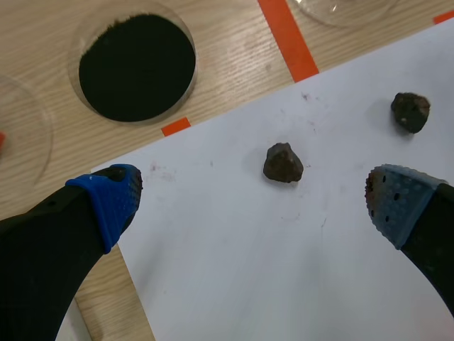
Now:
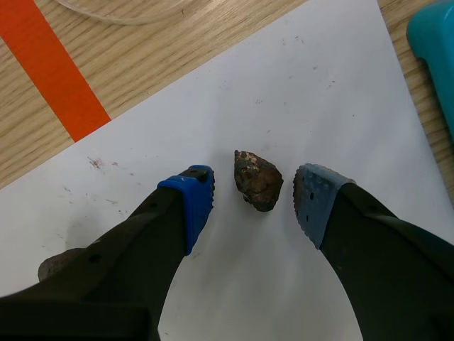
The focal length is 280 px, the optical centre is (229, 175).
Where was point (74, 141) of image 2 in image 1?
[294, 82]
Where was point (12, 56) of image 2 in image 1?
[271, 33]
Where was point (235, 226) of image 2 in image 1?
[388, 149]
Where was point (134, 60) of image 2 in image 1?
[338, 43]
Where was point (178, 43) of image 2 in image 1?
[363, 38]
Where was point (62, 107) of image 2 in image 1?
[291, 62]
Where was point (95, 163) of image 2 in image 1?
[305, 97]
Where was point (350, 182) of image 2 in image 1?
on the gripper
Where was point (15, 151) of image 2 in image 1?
[256, 84]
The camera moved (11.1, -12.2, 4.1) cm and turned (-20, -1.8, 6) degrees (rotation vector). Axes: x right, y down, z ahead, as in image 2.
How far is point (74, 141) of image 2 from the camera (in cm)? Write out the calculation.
Same point in image 1: (294, 82)
Lens distortion: small
Without the rotation = (294, 82) rotated by (20, 1.8, -6) degrees = (300, -57)
Parallax in x = 300 - 74 = 226 px
Pixels from centre = 300 - 229 = 71 px
Depth = (focal length · move right - pixels from centre · move ahead) / parallax = (280 · 11.1 - 71 · 4.1) / 226 = (3108 - 291.1) / 226 = 2816.9 / 226 = 12.5 cm
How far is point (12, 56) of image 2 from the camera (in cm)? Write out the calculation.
Same point in image 1: (271, 33)
Lens distortion: small
Without the rotation = (271, 33) rotated by (20, 1.8, -6) degrees = (268, -131)
Parallax in x = 268 - 12 = 256 px
Pixels from centre = 268 - 229 = 39 px
Depth = (focal length · move right - pixels from centre · move ahead) / parallax = (280 · 11.1 - 39 · 4.1) / 256 = (3108 - 159.9) / 256 = 2948.1 / 256 = 11.5 cm
